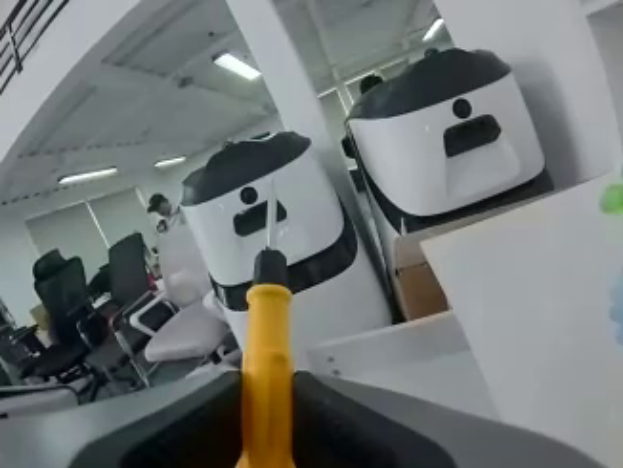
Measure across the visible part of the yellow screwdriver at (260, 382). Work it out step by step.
Real size ≈ 2.0 cm
Endpoints: (241, 382), (293, 382)
Apparent size = 293 - 241 = 52 px
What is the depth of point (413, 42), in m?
3.983
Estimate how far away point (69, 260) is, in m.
2.005
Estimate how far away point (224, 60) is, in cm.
281.5
